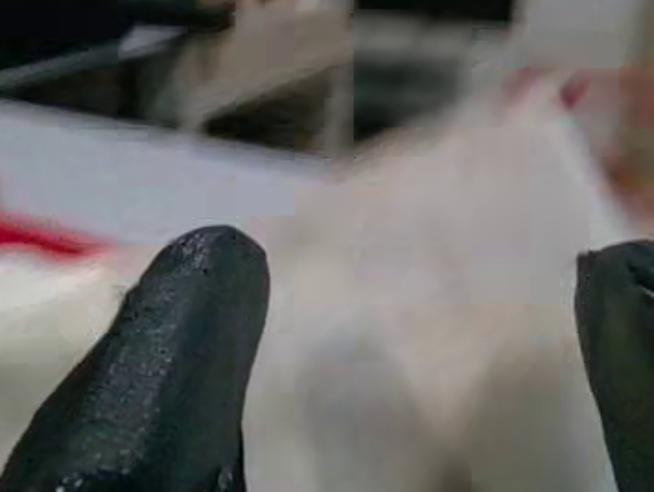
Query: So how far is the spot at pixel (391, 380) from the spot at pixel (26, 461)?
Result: 6.4 cm.
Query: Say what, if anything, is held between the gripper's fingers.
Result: The gripper doesn't appear to be holding anything, as its two dark fingers are apart.
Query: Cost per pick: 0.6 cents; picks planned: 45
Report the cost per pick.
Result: The cost per pick is 0.6 cents.
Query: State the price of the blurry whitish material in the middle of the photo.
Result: Can't tell from the photo
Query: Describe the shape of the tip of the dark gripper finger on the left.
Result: Rounded and tapered
